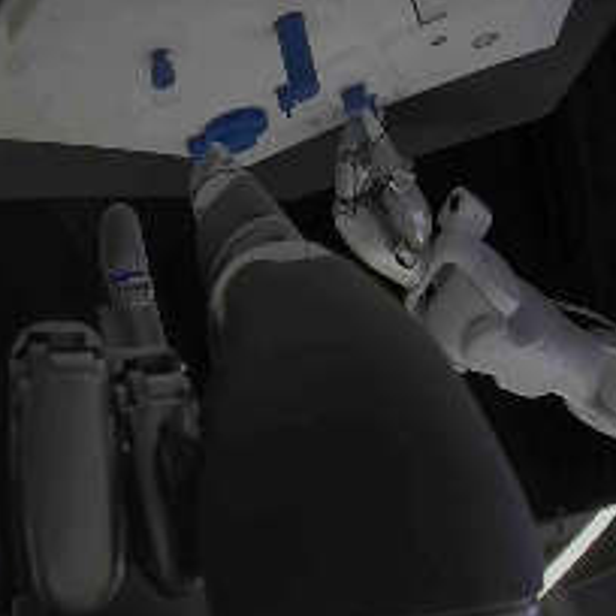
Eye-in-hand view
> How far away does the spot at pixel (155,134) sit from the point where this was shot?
32.2 cm
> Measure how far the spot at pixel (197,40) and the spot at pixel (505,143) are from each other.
158.2 cm
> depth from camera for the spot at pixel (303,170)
64.9 cm
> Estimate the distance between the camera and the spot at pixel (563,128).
137.0 cm
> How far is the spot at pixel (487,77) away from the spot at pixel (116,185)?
44.6 cm
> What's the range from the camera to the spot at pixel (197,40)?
19.1 cm
